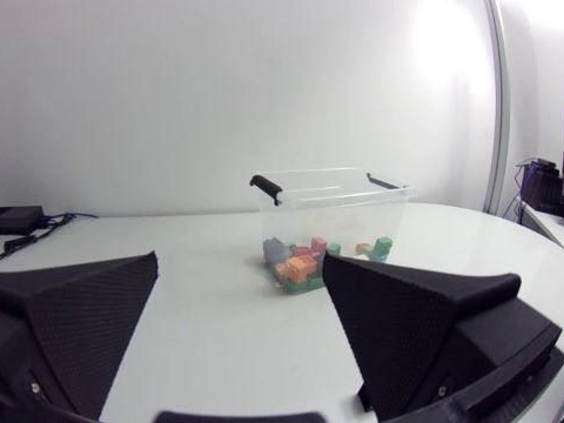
What is the depth value of the surface at <299, 181>?
1. 13.8 inches 2. 21.6 inches

2.

Measure the straight-line distance from the surface at <256, 53> to the surface at <55, 237>.
1. 9.7 inches 2. 20.8 inches 3. 30.5 inches 4. 14.2 inches

3.

Depth reading at the surface at <256, 53>?
1. 49.5 inches 2. 26.2 inches 3. 177.6 inches 4. 93.8 inches

2.

Between the surface at <38, 42> and the surface at <299, 181>, how far is it?
1. 93.5 inches 2. 57.7 inches 3. 35.7 inches

3.

So how far away from us is the surface at <289, 274> in this picture?
1. 16.9 inches 2. 8.8 inches 3. 4.6 inches

1.

Looking at this photo, would you say the surface at <54, 67> is nearer to the camera than the surface at <123, 366>?
1. Yes 2. No

2.

